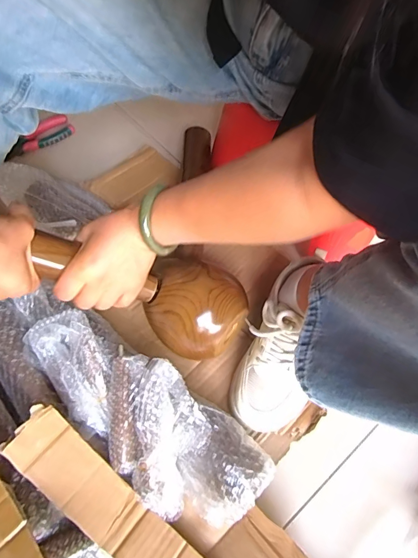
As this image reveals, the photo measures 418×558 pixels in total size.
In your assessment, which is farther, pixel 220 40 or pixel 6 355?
pixel 6 355

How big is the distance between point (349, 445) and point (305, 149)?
0.413 meters

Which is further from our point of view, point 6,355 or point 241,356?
point 241,356

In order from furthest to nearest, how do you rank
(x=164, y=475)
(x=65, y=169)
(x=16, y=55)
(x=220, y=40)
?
(x=65, y=169) > (x=164, y=475) > (x=16, y=55) > (x=220, y=40)

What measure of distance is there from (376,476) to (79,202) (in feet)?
1.849

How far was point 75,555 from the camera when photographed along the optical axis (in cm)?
40.6

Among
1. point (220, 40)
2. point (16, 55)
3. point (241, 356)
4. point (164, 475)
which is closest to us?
point (220, 40)

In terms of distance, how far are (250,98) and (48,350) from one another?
1.235ft

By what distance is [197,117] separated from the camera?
0.712 meters

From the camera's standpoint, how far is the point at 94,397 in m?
0.444

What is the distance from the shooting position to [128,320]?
0.564 meters

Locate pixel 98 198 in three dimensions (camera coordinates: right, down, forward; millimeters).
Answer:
(-177, -130, 602)

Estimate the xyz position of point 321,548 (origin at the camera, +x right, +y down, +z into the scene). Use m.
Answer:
(0.134, 0.320, 0.446)

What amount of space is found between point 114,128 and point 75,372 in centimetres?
50.4

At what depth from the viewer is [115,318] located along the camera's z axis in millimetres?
555

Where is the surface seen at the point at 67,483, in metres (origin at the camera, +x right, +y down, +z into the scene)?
(-0.149, 0.216, 0.396)

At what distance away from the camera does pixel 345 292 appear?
321 mm

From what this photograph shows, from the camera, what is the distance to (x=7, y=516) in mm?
345

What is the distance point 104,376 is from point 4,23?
0.368 m

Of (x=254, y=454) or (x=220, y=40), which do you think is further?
(x=254, y=454)

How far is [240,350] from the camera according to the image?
54.2 cm

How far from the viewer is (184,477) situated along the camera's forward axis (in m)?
0.455

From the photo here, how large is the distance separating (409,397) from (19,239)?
1.119ft
